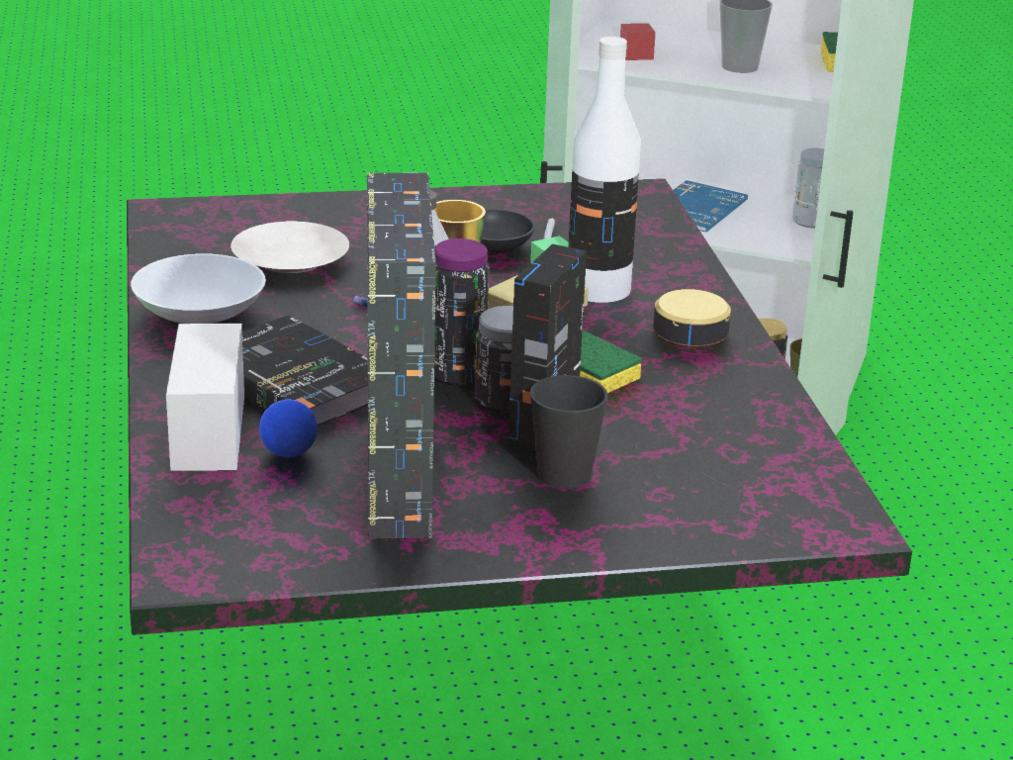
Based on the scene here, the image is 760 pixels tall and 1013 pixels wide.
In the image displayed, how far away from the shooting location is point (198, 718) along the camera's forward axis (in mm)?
2629

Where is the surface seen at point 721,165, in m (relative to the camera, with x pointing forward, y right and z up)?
(3.606, 0.409, 0.407)

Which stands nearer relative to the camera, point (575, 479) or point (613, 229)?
point (575, 479)

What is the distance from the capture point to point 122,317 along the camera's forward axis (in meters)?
3.721

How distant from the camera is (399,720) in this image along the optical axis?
263.9cm

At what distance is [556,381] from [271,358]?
33.5 cm

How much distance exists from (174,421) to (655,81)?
1960 mm

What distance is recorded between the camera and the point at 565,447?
180.0 cm

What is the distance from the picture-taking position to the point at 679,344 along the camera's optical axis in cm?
210.2

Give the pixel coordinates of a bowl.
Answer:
(198,287)

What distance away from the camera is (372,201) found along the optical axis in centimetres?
172.5

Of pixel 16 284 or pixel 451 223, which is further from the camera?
pixel 16 284

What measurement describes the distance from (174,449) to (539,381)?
1.170ft

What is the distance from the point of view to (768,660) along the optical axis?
2.790 m

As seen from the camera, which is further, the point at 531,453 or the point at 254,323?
the point at 254,323

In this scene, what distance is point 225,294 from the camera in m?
2.173

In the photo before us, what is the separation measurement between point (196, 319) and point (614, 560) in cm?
60.9

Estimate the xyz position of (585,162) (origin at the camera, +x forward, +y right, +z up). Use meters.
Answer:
(2.127, 0.088, 0.243)
